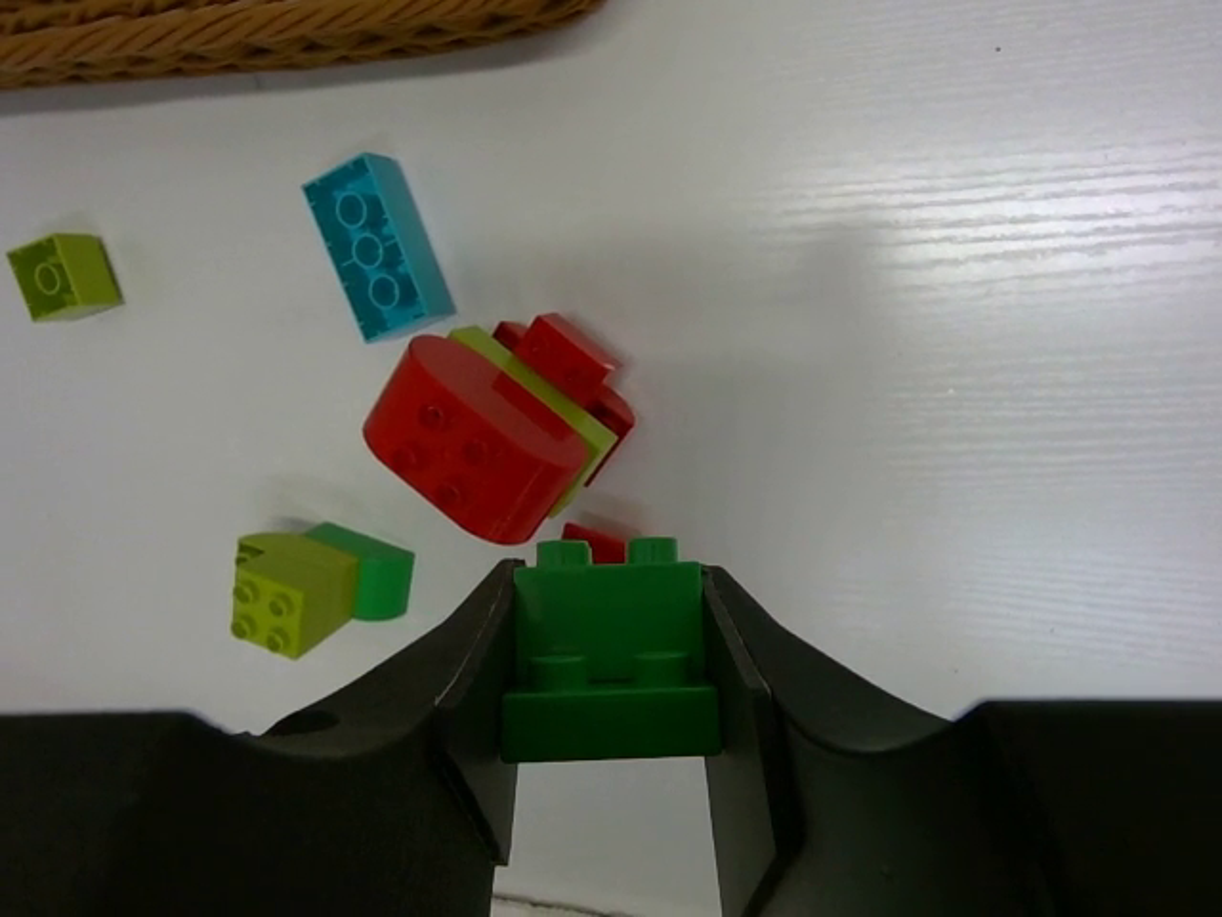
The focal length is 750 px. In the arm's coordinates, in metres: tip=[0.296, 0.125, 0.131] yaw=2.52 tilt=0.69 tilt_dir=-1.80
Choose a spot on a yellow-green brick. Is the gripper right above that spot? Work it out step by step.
Yellow-green brick: at (65, 277)
Where the gripper would land: (610, 576)
Gap right in the picture ≈ -0.292 m
Gap up in the picture ≈ 0.063 m
Picture right, in the arm's axes = (cos(yaw), sin(yaw)) = (cos(2.52), sin(2.52)) = (-0.813, 0.582)
Picture up, in the arm's axes = (-sin(yaw), cos(yaw)) = (-0.582, -0.813)
Move = gap right · picture right + gap up · picture up = -0.292 · (-0.813, 0.582) + 0.063 · (-0.582, -0.813) = (0.201, -0.221) m
Target = tip + move = (0.296, 0.125) + (0.201, -0.221) = (0.497, -0.096) m
Length of the move = √(0.201² + (-0.221)²) = 0.299 m
Lined up (within 0.02 m)? 0.299 ≥ 0.02, so no
